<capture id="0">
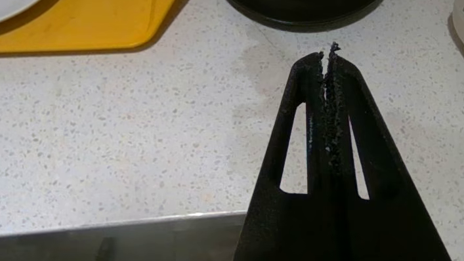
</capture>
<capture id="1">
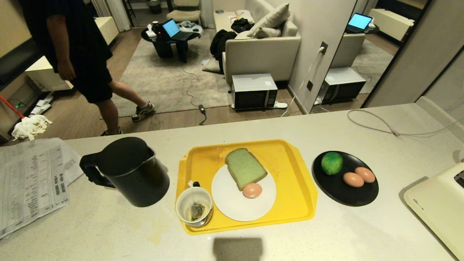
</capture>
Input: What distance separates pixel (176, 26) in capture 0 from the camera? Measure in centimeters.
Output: 42.7 cm
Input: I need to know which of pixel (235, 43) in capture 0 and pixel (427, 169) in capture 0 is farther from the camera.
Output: pixel (235, 43) in capture 0
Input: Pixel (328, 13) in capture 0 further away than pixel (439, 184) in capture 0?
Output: yes
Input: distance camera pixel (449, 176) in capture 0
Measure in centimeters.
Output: 34.8 cm
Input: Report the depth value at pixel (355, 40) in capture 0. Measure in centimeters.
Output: 41.0 cm
